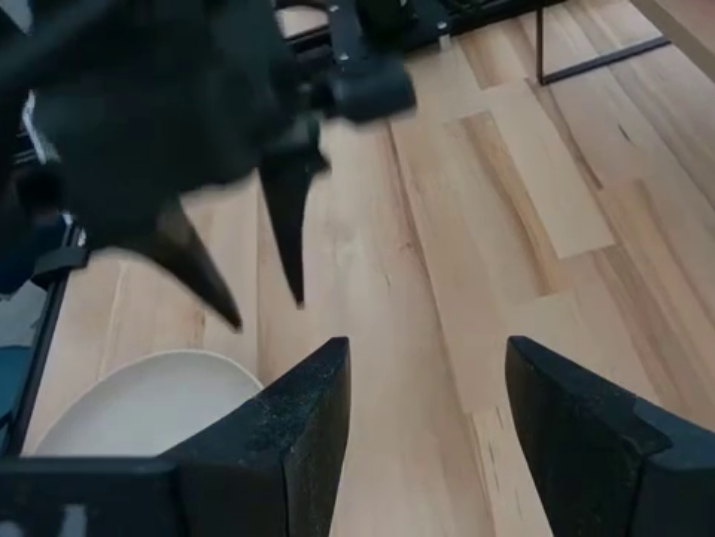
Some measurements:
- depth offset the point at (252, 220) relative to the point at (176, 114): 31 centimetres.
- depth to the point at (283, 237): 22 centimetres.
- the point at (115, 364) distance from viewpoint: 40 centimetres.
- distance from camera to the point at (382, 433): 31 centimetres.
- deeper object, the point at (72, 424) vs the point at (14, 275): The point at (14, 275).
